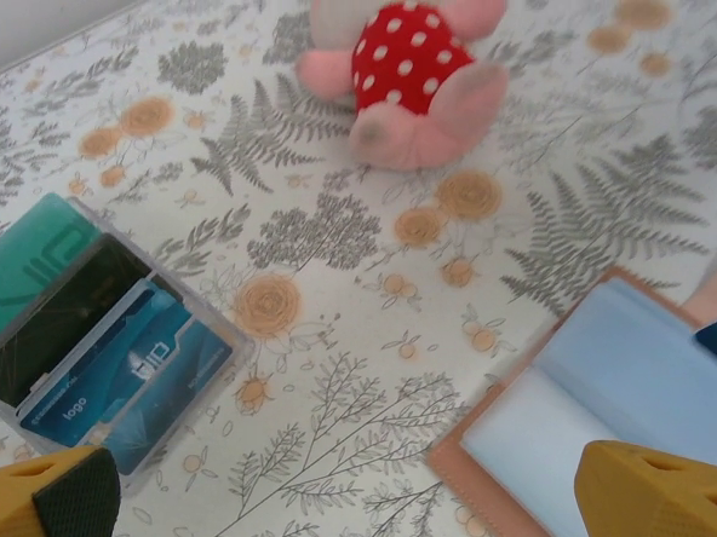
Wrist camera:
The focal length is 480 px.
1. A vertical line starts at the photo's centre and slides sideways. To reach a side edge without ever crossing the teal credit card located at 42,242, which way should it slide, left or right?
right
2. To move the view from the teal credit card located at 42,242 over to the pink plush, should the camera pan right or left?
right
